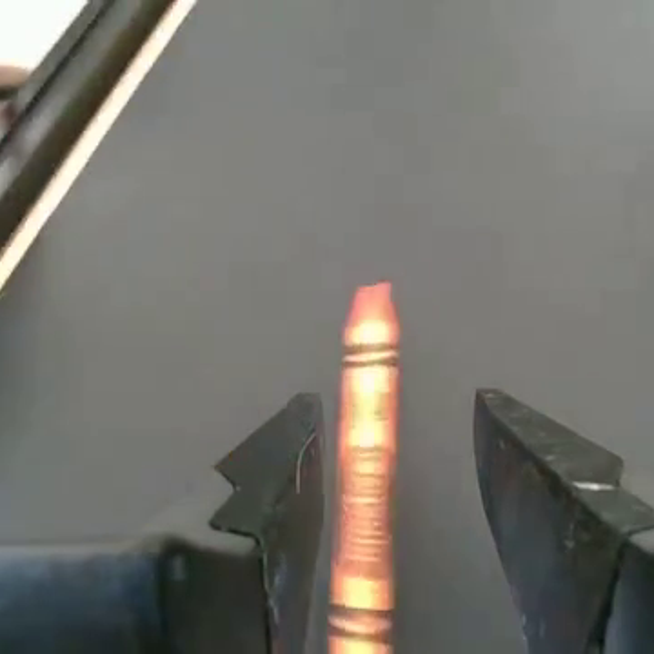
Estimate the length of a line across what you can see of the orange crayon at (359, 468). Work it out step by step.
Actual size ≈ 1.3 cm
Opposite edges: (338, 468), (393, 469)
Apparent size = sqrt((393 - 338)^2 + (469 - 468)^2) = 55 px
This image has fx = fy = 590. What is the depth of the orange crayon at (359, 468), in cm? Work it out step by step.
Distance = focal length * actual size / apparent size = 590 * 1.3 / 55 = 13.9 cm
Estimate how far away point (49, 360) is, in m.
0.158
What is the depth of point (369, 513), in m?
0.132
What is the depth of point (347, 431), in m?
0.143
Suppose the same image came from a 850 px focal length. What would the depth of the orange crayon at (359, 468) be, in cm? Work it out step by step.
Distance = focal length * actual size / apparent size = 850 * 1.3 / 55 = 20.1 cm
